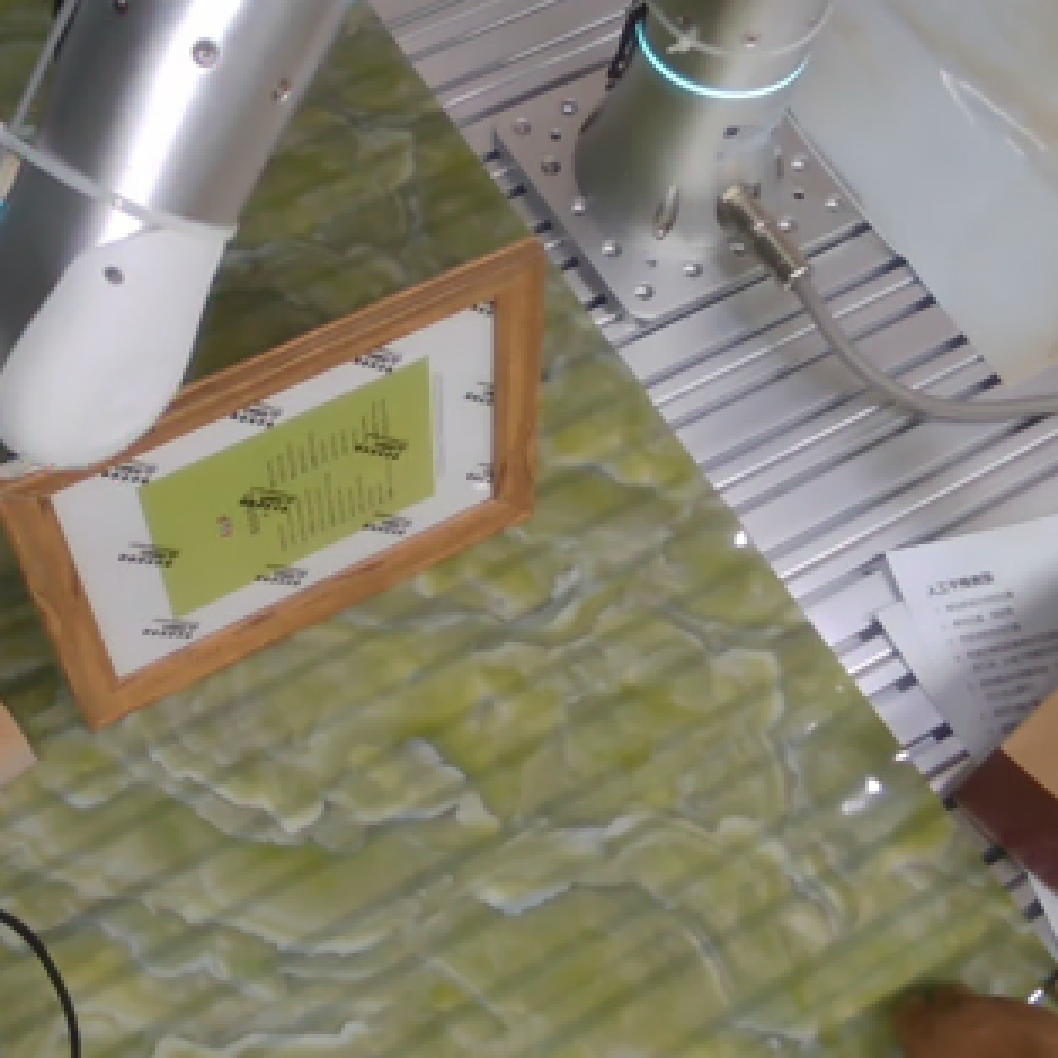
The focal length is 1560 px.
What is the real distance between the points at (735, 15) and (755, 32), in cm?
2.1
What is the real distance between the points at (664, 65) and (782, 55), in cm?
8.1
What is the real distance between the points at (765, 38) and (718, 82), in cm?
4.9
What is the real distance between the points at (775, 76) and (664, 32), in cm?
8.4
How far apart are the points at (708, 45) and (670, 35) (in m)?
0.03
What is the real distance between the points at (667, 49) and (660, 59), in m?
0.01
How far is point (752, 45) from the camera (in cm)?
104.3
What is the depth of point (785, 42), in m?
1.05
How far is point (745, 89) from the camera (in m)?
1.08
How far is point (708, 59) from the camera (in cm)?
106.1
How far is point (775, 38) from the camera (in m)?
1.04
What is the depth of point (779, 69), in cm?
107.3
